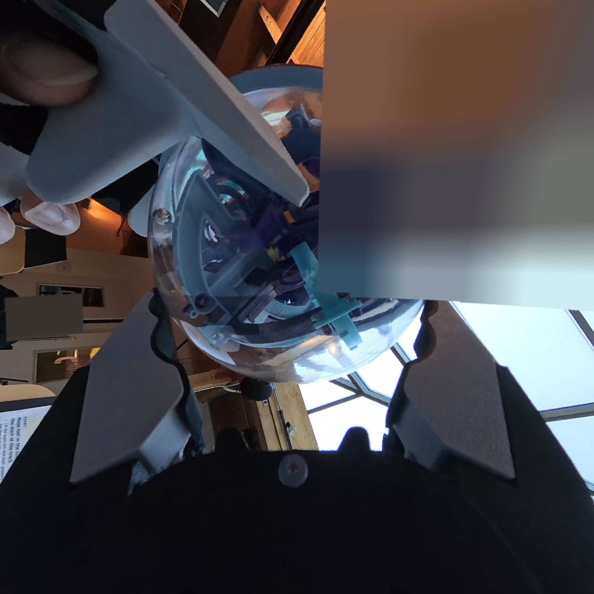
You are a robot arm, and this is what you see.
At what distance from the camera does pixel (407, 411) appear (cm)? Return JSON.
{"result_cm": 6.7}
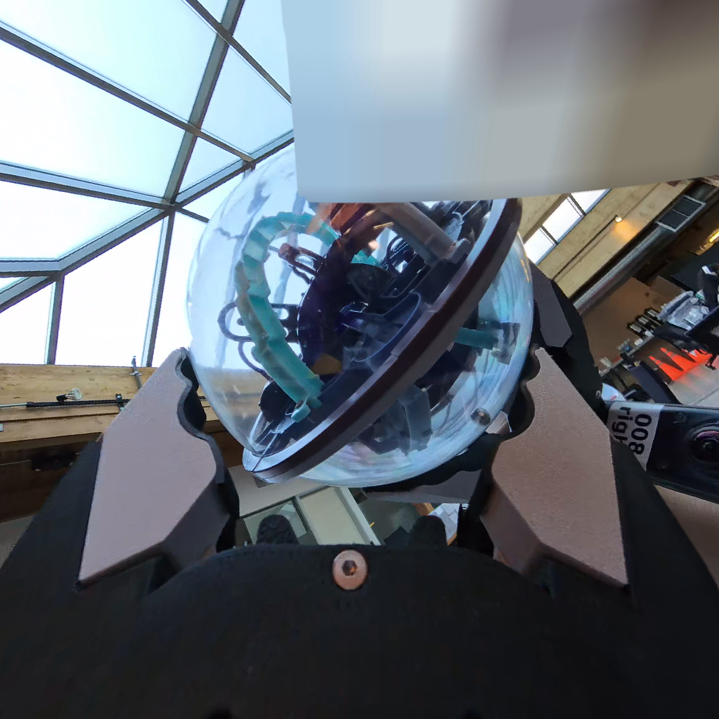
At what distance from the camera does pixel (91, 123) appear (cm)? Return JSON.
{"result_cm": 242.5}
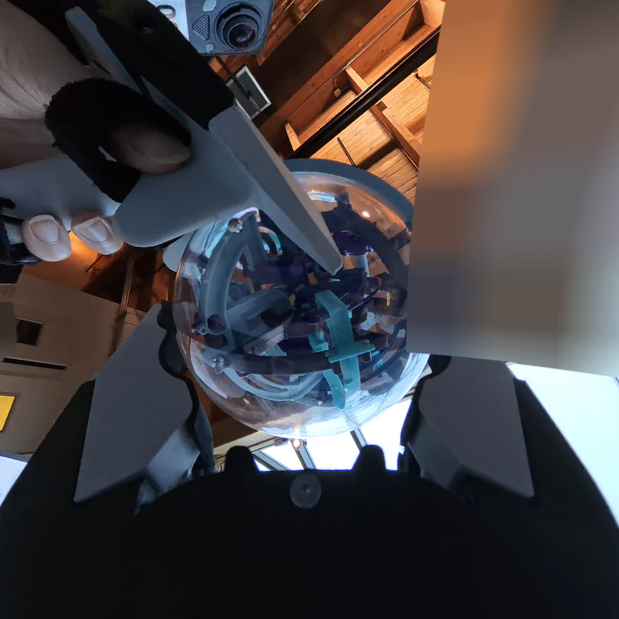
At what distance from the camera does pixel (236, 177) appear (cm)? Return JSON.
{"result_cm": 8.9}
